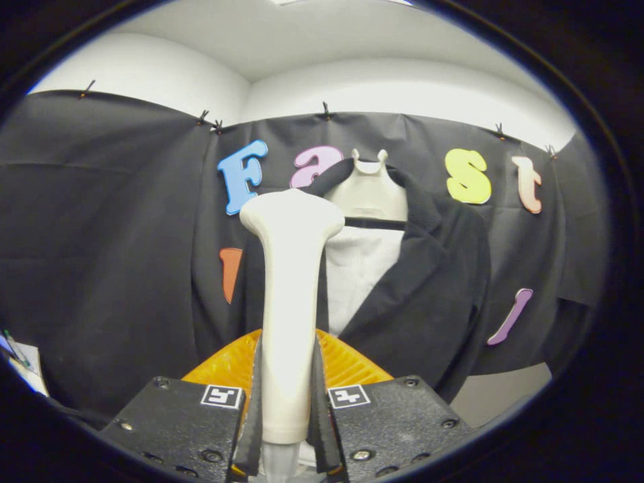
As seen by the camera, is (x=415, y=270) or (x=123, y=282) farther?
(x=123, y=282)

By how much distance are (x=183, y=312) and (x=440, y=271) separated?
94.8 centimetres

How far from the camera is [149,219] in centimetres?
63.0

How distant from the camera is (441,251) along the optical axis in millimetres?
257

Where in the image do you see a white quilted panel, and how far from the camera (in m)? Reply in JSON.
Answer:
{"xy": [359, 268], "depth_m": 0.299}

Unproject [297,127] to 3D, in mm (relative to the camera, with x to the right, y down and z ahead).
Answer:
(-92, -598, 857)

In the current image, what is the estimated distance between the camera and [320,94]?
1248mm

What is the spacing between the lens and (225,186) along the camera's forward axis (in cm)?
90.3

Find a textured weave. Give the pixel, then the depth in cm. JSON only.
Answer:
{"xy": [432, 295], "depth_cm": 25.5}

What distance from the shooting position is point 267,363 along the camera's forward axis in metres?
0.097

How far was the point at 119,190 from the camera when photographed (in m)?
0.499

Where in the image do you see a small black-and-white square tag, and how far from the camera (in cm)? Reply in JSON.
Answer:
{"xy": [221, 396], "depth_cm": 5.2}

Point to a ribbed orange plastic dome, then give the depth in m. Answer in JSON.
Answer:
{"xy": [349, 362], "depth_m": 0.096}

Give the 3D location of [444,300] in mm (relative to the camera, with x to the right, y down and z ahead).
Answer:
(171, 90, 250)

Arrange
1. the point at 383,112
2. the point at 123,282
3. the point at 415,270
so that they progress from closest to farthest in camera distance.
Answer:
the point at 415,270 → the point at 123,282 → the point at 383,112

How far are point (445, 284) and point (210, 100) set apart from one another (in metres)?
2.019

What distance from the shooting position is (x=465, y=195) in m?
0.630

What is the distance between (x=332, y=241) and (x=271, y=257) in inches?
7.39

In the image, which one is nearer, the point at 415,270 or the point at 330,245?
the point at 415,270

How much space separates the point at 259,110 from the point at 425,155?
151.3 centimetres

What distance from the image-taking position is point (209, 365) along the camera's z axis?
0.079 meters
